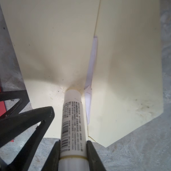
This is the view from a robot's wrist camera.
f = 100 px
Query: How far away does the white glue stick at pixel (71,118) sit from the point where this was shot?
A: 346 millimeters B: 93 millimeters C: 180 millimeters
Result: B
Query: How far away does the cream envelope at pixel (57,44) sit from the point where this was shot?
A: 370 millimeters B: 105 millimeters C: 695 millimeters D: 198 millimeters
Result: B
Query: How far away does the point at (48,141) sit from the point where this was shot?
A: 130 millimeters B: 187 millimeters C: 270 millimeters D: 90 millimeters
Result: B
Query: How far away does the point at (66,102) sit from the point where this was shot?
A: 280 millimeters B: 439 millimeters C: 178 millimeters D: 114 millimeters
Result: D
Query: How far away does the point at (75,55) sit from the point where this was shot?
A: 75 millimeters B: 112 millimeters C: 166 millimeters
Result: B
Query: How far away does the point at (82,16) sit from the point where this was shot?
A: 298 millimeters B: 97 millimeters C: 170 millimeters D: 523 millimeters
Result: B
